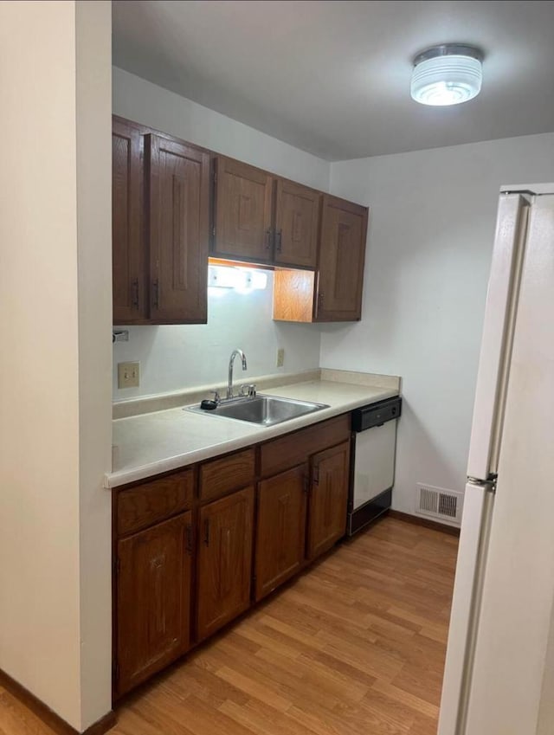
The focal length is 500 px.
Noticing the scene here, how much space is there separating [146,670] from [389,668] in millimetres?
956

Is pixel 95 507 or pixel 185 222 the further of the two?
pixel 185 222

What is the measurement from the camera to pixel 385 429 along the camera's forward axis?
323 centimetres

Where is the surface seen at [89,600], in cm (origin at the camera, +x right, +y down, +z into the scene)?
(-58, 72, 156)

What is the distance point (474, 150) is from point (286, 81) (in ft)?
4.62

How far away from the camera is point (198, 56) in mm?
1857

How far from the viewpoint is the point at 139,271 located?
189 centimetres

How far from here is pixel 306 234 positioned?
2.79 meters

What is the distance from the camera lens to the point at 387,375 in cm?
338

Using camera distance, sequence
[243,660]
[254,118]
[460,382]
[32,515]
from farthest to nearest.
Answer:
[460,382], [254,118], [243,660], [32,515]

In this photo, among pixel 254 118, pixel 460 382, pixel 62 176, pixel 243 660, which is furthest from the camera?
pixel 460 382

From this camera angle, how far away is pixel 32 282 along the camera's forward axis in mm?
1578

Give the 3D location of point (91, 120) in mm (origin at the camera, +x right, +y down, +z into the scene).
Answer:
(-516, -686, 1396)

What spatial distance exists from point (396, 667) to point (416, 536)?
1.23 m

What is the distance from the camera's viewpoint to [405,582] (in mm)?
2652

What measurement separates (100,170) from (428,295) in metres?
2.27

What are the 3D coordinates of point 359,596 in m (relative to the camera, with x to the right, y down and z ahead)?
(0.41, 1.14, 2.50)

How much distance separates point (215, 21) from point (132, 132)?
18.3 inches

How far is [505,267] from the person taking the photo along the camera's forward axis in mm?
1316

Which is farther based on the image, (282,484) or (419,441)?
(419,441)

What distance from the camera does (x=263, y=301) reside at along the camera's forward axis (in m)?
3.06

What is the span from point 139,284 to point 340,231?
1.59 metres
